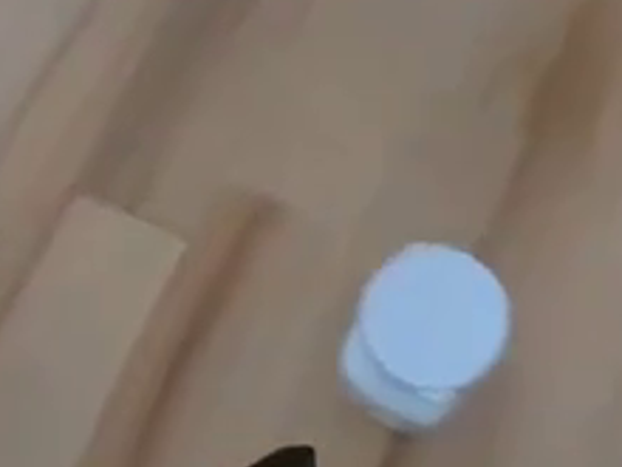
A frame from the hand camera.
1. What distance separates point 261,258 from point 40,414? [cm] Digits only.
8.9
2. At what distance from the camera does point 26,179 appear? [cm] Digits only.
34.5
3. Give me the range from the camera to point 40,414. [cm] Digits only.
32.2
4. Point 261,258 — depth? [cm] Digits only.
33.4
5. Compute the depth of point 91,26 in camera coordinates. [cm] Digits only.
36.0
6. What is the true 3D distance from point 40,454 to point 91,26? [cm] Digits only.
15.3
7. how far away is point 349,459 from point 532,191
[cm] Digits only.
11.9
